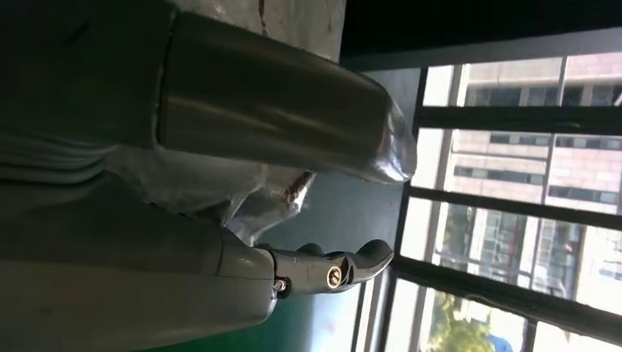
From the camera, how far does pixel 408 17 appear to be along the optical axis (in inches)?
8.80

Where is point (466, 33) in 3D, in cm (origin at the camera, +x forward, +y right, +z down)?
(20.1, 10.1, -9.4)

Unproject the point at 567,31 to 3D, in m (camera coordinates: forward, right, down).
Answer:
(0.173, 0.142, -0.082)

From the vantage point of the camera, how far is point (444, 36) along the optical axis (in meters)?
0.209

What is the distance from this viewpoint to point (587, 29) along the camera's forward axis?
168mm

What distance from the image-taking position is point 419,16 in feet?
0.717

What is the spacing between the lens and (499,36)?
19.1 cm

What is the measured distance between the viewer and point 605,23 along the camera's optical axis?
0.540 feet

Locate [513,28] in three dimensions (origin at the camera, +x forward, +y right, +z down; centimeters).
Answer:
(18.7, 12.2, -9.1)

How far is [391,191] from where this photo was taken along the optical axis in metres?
0.535

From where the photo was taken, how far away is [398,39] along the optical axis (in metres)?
0.226

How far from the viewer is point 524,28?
7.25 inches
